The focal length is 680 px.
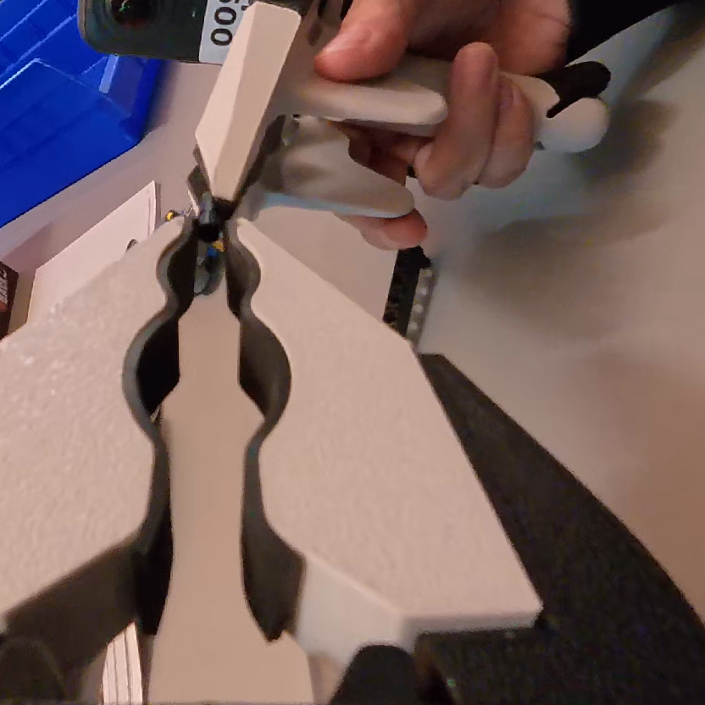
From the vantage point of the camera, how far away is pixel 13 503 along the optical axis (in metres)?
0.069

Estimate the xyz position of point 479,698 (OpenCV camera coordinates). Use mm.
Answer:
(9, 29, 64)

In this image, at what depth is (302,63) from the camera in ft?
0.593

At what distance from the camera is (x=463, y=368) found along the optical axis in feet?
0.872

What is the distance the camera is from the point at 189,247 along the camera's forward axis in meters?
0.120

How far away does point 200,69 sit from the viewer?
50.4cm

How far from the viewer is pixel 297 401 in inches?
3.54

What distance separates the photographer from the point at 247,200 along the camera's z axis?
18.2cm

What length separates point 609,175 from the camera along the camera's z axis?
0.274 m

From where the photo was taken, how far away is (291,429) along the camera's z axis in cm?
8.6
